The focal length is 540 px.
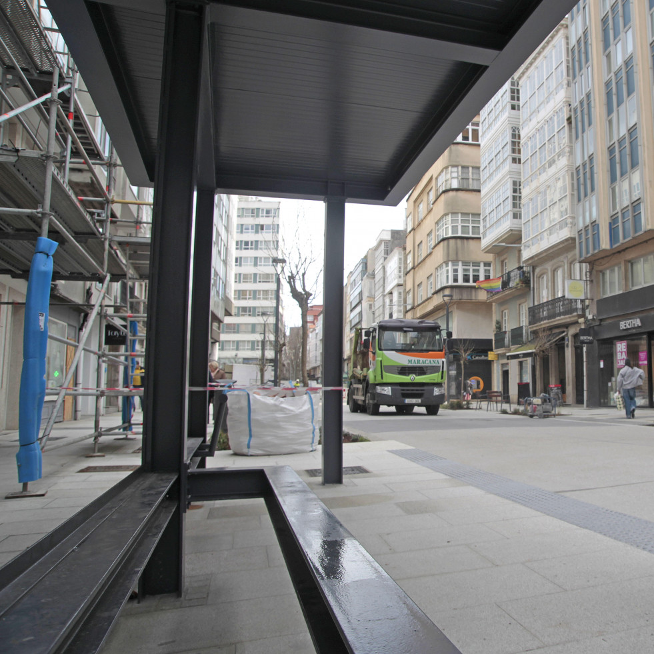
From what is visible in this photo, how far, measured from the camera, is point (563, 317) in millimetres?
29688

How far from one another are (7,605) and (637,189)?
90.5 ft

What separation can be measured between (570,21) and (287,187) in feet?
101

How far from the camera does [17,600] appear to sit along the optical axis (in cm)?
114

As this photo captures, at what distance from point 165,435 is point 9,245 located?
20.8 ft

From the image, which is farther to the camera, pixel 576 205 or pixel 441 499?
pixel 576 205

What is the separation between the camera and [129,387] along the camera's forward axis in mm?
9562

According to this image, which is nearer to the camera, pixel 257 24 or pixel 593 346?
pixel 257 24

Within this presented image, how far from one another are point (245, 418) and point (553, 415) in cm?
1441

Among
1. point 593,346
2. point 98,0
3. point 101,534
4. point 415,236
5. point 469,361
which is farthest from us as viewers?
point 415,236

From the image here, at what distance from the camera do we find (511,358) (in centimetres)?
3838

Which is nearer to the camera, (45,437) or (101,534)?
(101,534)

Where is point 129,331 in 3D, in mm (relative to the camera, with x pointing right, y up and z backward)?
(-3699, -87, -10102)

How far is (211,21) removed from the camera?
3.32 metres

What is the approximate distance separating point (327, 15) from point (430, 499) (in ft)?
14.1

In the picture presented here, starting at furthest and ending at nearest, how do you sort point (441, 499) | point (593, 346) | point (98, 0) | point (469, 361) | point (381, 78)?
point (469, 361) > point (593, 346) > point (441, 499) > point (381, 78) > point (98, 0)

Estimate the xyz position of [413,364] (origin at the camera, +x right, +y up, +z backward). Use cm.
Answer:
(299, -129, -1866)

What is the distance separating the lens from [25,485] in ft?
17.6

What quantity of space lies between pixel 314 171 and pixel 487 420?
41.6 feet

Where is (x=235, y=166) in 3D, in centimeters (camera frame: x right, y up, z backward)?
(-105, 185, -624)

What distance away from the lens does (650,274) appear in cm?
2345

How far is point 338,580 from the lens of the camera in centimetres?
138

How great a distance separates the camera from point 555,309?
31.2 meters
